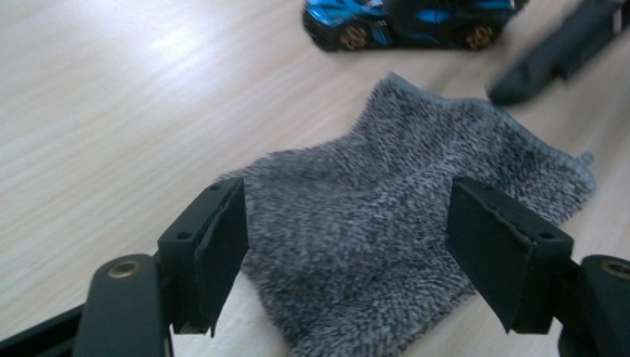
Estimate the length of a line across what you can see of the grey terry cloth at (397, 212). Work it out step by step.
True size: about 12.3 cm
Edges: (261, 296), (528, 132)
Size in pixels = sqrt((528 - 261)^2 + (296 - 132)^2) = 313 px
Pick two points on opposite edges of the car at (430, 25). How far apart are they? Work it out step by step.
True size: about 13.9 cm
Edges: (303, 25), (505, 25)
Size in pixels = 505 - 303 = 202 px
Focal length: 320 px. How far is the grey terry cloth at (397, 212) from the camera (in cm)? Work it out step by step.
Depth = focal length * true size / size in pixels = 320 * 12.3 / 313 = 12.6 cm
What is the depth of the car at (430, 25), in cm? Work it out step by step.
Depth = focal length * true size / size in pixels = 320 * 13.9 / 202 = 22.0 cm
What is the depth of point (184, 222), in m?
0.074
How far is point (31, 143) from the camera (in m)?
0.179
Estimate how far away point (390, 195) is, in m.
0.141
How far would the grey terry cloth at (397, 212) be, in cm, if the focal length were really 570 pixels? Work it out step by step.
Depth = focal length * true size / size in pixels = 570 * 12.3 / 313 = 22.4 cm
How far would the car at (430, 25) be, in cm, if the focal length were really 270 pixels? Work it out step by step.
Depth = focal length * true size / size in pixels = 270 * 13.9 / 202 = 18.6 cm
